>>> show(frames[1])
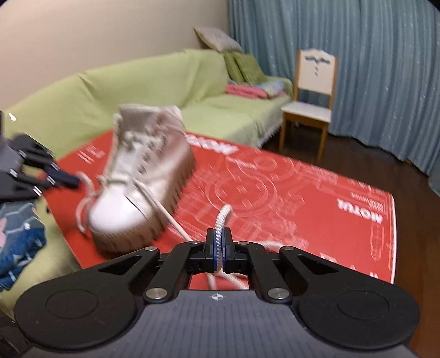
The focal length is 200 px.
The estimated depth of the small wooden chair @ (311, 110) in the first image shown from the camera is 148 centimetres.
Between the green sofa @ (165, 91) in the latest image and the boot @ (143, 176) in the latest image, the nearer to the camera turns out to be the boot.
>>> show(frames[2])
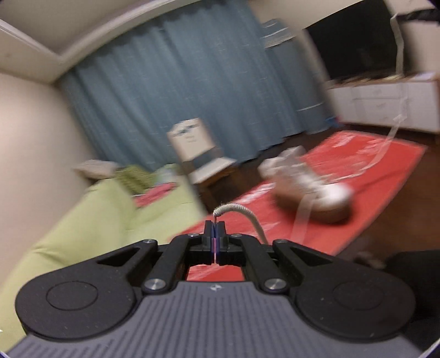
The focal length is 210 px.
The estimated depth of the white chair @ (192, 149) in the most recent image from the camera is 219 centimetres.
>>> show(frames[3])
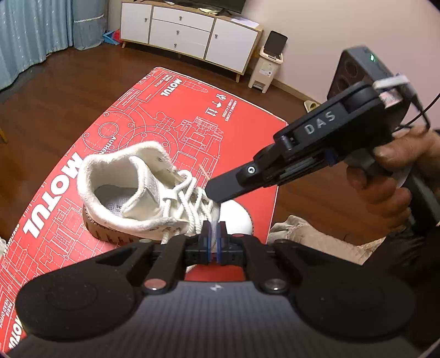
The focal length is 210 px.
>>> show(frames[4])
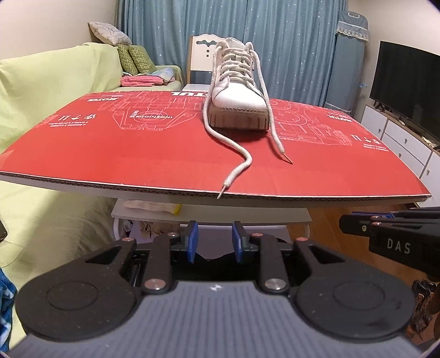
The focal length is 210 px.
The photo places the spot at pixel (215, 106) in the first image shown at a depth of 155 centimetres.
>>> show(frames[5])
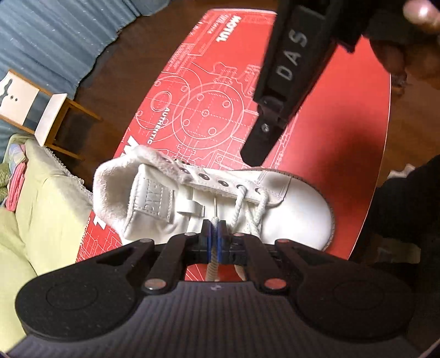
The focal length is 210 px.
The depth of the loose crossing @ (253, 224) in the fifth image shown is 16 centimetres.
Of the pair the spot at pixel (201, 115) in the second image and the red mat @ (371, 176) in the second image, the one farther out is the spot at pixel (201, 115) in the second image.
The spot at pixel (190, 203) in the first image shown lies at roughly 32 centimetres from the camera.
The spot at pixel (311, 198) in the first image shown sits 31 centimetres from the camera.
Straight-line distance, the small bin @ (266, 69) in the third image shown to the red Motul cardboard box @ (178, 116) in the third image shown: 152 centimetres.
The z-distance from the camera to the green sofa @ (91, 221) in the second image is 113 centimetres.
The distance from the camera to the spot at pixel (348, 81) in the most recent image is 24 centimetres.
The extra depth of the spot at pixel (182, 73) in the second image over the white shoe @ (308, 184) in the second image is 195 centimetres.
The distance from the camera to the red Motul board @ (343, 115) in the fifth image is 23 centimetres.
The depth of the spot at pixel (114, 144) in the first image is 26 centimetres.
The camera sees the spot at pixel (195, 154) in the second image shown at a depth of 220 centimetres.
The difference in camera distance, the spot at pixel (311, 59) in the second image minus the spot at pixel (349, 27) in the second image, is 93 centimetres.
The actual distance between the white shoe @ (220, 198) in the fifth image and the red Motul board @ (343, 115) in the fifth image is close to 21 centimetres.
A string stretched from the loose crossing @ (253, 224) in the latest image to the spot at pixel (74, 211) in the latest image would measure 88 centimetres.
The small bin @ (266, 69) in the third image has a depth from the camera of 160 centimetres.
